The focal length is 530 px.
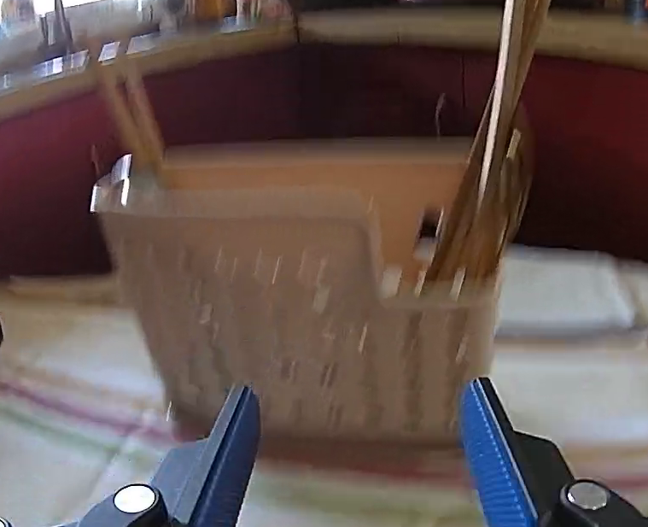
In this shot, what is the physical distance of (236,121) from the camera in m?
0.862

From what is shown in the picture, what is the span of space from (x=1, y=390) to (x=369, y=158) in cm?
31.5

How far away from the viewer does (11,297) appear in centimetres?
45.9

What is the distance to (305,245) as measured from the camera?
0.646ft

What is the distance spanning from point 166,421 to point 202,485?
0.233 m

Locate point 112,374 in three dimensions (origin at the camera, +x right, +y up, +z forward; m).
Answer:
(-0.149, -0.077, 0.340)

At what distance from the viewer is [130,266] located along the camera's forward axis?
23.5cm

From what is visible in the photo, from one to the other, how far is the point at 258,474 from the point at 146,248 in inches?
5.06

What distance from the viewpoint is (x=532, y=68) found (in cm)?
57.8

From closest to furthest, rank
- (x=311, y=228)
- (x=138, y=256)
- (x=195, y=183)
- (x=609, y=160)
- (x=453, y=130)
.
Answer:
1. (x=311, y=228)
2. (x=138, y=256)
3. (x=195, y=183)
4. (x=609, y=160)
5. (x=453, y=130)

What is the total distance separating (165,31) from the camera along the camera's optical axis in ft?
3.798

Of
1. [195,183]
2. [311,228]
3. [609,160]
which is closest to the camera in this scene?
[311,228]

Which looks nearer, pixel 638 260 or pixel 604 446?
pixel 604 446

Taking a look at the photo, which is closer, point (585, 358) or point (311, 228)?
point (311, 228)

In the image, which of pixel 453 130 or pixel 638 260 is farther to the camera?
pixel 453 130

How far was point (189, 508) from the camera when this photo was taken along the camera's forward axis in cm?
7.7

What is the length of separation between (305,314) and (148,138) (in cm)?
12.9

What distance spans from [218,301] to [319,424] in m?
0.079

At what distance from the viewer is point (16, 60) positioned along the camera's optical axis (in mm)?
1035

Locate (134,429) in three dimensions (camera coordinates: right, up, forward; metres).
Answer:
(-0.116, -0.100, 0.292)

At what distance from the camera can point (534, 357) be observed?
311 mm

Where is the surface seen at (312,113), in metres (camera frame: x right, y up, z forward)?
(-0.024, 0.278, 0.944)

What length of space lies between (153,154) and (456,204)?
0.155 m
